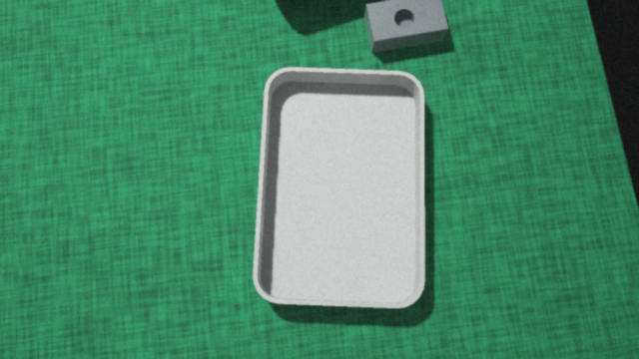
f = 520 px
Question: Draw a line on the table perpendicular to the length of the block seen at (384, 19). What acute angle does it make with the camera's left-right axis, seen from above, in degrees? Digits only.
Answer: 80

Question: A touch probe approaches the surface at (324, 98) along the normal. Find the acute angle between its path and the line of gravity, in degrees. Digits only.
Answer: 0

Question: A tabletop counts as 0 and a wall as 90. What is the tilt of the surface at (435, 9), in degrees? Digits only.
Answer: 0

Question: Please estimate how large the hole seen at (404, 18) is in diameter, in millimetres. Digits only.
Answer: 17

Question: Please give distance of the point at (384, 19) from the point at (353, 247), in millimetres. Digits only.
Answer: 197

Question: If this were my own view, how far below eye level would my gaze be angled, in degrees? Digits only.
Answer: 79

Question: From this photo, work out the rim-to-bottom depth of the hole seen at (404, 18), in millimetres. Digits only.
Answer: 10

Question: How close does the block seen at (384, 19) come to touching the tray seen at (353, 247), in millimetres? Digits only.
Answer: 27

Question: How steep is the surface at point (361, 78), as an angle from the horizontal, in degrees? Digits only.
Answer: 89

